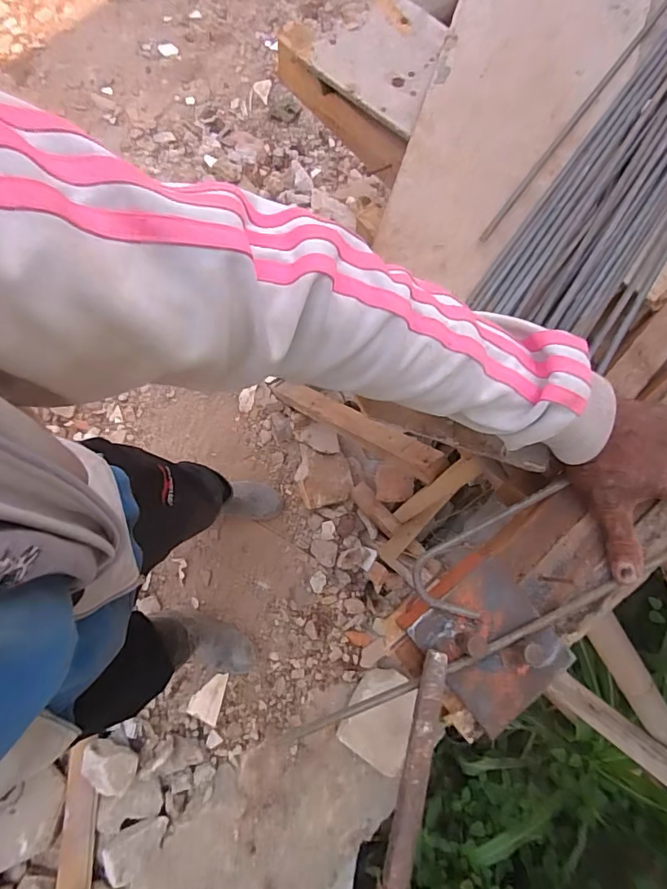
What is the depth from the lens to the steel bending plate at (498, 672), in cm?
37.0
